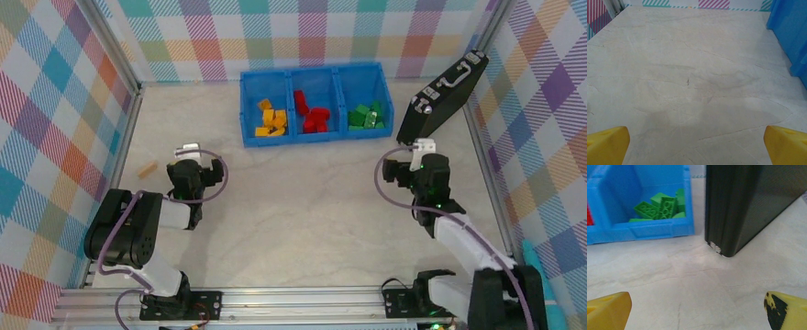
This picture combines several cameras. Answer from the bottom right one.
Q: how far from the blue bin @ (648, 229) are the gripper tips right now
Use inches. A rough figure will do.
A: 7 in away.
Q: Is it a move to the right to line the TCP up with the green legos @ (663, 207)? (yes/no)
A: no
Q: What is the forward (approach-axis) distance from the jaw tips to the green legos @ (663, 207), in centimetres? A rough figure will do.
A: 23 cm.
